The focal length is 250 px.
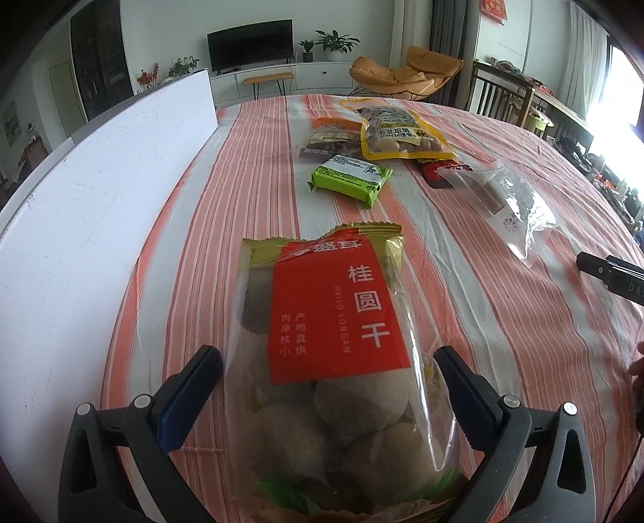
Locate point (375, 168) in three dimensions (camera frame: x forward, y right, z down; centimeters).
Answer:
(18.6, 4.0, -8.7)

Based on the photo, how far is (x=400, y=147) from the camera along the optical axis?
19.1 cm

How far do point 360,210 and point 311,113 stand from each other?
0.23m

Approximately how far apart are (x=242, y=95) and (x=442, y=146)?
242.1 centimetres

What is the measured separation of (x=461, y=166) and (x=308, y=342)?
0.23m

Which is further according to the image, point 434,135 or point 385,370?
point 434,135

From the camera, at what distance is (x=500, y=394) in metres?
0.09

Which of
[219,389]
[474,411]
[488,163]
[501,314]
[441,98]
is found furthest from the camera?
[441,98]

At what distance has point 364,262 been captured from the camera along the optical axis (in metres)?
0.10

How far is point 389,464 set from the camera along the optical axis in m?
0.05

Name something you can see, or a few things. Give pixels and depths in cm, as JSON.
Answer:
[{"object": "red packet", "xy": [441, 169], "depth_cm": 19.7}, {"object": "striped tablecloth", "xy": [463, 282], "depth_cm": 13.5}, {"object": "yellow peanut bag", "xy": [397, 133], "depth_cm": 19.4}, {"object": "dark packet", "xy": [326, 141], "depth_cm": 20.7}, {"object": "green snack pack", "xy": [349, 179], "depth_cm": 17.3}]

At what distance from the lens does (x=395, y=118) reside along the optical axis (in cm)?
21.0

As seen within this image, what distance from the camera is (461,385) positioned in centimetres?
7.8

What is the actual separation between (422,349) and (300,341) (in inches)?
2.68

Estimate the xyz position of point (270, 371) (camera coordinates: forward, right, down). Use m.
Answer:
(0.072, -0.017, 0.030)

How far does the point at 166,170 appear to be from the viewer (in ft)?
0.58

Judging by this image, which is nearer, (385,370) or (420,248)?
(385,370)

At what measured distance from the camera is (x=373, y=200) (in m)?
0.17
